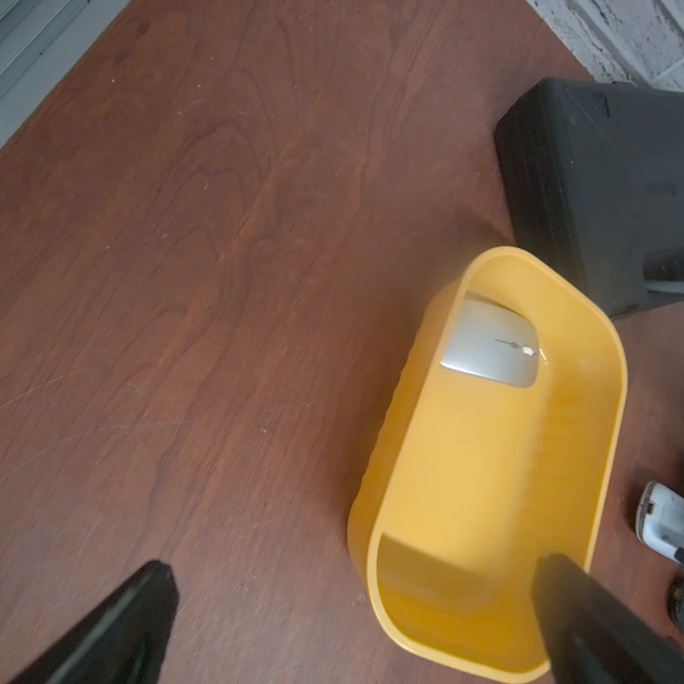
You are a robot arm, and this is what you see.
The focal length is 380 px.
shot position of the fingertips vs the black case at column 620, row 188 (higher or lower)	lower
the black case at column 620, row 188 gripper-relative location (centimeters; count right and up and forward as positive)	22.3, 5.7, 28.8
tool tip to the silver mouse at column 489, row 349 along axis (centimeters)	20.3
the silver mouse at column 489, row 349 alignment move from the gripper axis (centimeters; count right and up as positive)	10.1, -4.5
